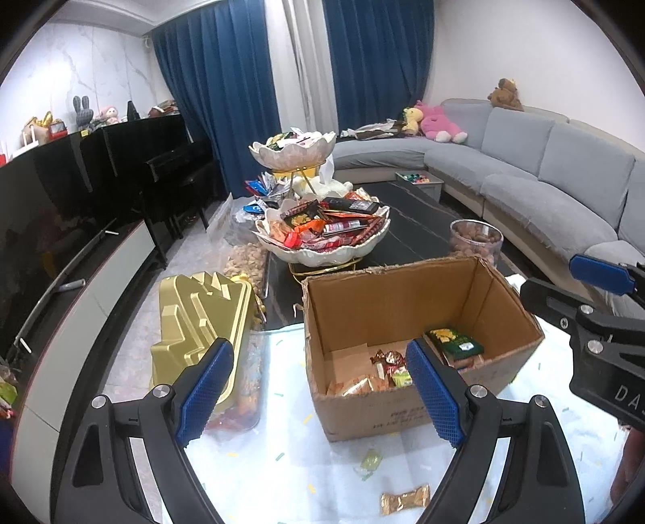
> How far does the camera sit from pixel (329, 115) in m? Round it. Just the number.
2.2
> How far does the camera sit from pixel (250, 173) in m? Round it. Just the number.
2.3
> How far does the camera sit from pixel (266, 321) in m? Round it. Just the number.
0.4
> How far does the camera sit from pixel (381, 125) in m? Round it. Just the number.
2.0
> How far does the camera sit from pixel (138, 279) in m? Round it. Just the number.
1.2
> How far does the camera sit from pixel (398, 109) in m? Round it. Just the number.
2.1
